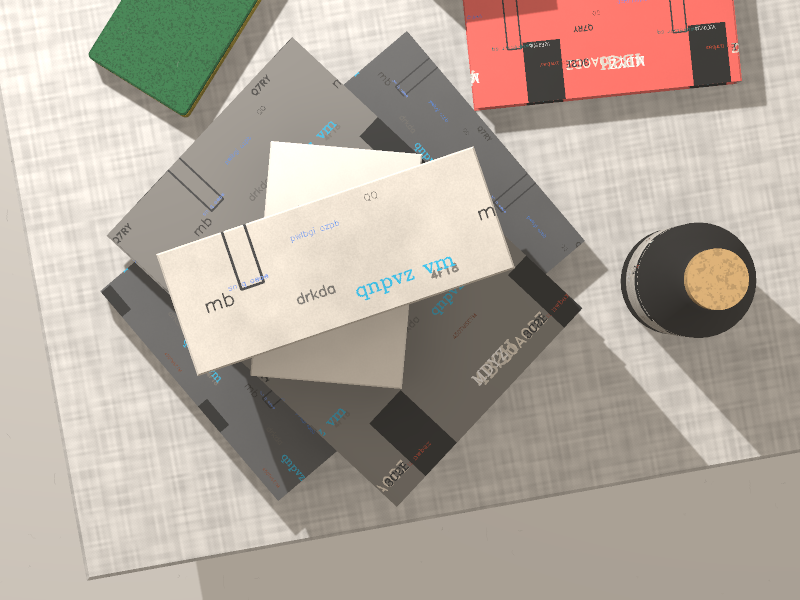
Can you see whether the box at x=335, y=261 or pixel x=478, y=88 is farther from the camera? pixel x=478, y=88
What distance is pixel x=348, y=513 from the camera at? roughly 1.65 m
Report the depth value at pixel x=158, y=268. roughly 1.61 m
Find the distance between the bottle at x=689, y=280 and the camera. roughly 1.42 m
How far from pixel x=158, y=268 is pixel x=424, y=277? roughly 0.30 m
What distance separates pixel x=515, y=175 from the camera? roughly 1.62 m
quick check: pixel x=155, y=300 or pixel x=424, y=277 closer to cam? pixel x=424, y=277
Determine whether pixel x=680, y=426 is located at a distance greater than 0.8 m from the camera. yes
